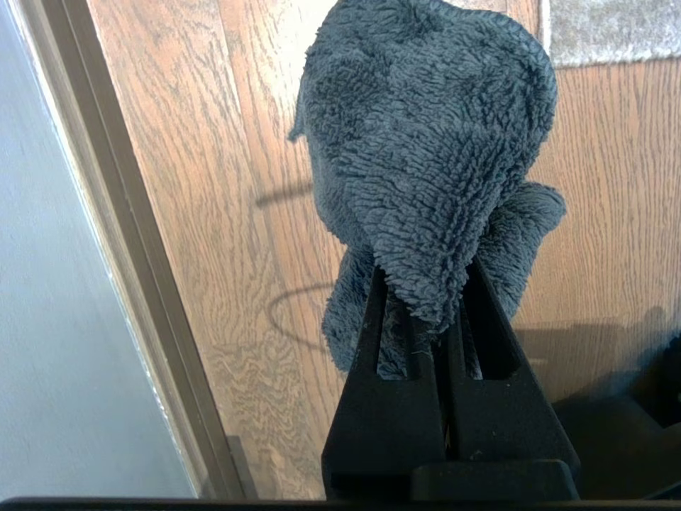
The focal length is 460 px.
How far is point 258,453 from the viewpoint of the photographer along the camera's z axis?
0.639m

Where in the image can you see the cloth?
(421, 164)

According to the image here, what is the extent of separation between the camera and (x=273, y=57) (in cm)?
43.7

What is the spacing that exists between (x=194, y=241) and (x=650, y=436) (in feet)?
1.586

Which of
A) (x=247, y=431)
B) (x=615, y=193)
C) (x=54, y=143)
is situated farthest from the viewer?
(x=247, y=431)

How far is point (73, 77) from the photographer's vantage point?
413 millimetres

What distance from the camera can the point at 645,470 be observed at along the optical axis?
1.118ft

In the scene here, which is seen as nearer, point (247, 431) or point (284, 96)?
point (284, 96)

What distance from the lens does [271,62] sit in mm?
440

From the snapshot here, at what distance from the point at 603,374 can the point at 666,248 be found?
17.1 cm

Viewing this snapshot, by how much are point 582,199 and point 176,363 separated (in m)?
0.472

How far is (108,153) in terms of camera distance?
448 mm

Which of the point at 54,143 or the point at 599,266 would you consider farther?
the point at 599,266

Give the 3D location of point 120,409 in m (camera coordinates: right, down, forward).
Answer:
(-0.210, 0.149, 0.463)

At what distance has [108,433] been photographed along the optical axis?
446 mm

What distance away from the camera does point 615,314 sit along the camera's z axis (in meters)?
0.504

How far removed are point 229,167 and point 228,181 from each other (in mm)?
15

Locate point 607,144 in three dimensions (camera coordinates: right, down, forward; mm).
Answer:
(263, -109, 433)
